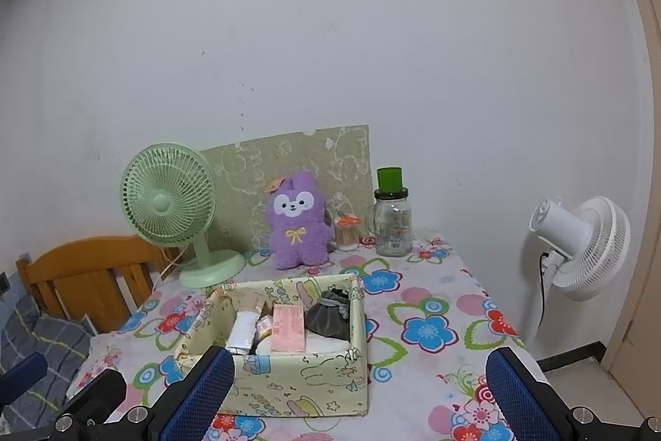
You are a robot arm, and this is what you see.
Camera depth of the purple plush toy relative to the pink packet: farther.
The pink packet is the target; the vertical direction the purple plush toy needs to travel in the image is down.
